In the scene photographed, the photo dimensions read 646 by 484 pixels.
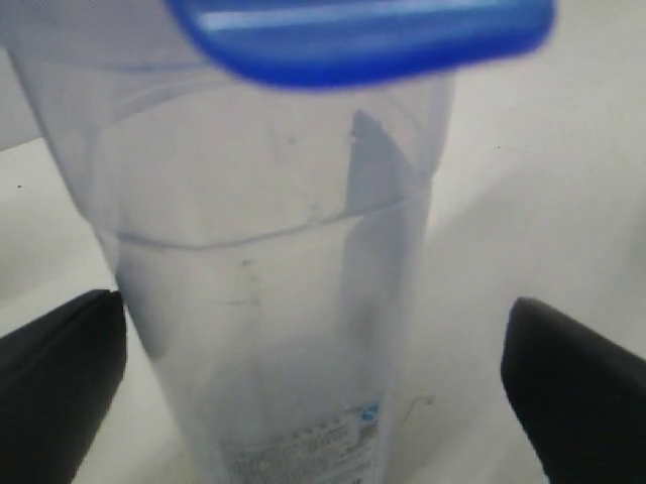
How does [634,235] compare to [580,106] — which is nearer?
[634,235]

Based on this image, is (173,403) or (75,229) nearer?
(173,403)

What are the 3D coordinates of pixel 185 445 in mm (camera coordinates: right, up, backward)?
(-49, -82, -181)

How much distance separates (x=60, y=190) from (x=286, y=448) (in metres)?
0.26

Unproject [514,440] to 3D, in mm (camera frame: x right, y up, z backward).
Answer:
(70, -80, -181)

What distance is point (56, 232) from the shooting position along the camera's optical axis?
11.23 inches

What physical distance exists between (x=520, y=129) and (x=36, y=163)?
1.128ft

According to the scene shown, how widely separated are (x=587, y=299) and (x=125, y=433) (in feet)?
0.68

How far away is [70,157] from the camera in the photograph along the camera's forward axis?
1.158ft

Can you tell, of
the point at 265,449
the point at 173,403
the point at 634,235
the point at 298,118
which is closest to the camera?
the point at 265,449

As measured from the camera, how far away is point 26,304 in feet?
0.79

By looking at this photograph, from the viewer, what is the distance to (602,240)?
0.27m

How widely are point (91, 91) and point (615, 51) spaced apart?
473 millimetres

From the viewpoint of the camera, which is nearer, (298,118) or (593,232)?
(593,232)

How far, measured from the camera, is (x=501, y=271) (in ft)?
0.82

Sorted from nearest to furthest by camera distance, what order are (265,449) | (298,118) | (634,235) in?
(265,449) < (634,235) < (298,118)

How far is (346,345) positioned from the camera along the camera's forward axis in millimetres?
216

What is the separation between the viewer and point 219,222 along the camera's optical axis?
0.946 ft

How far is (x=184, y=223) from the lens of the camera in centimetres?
28.9

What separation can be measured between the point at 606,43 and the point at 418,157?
299 mm

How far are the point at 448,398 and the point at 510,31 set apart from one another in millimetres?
452

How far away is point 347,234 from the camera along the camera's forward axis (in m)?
0.28

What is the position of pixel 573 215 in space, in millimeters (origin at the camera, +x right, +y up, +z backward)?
(143, 2, -284)
